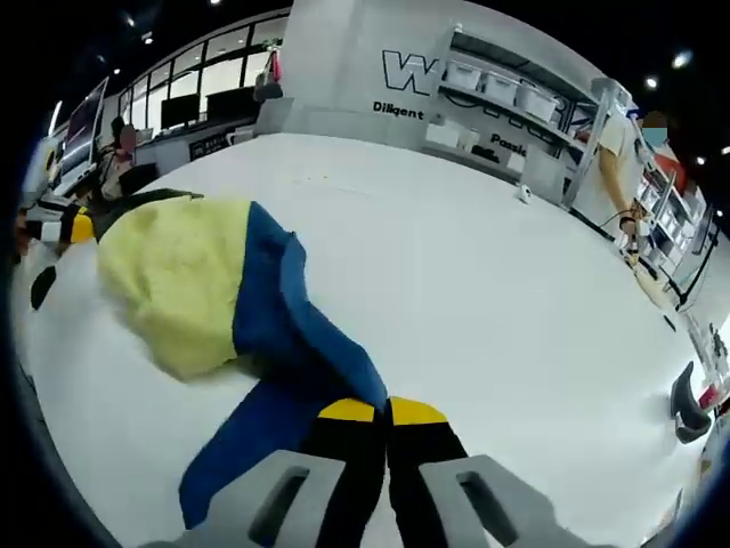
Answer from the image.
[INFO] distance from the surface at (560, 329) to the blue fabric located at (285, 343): 0.301 meters
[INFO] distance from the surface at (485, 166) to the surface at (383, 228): 1.996 meters
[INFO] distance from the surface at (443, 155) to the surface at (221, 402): 2.183 meters
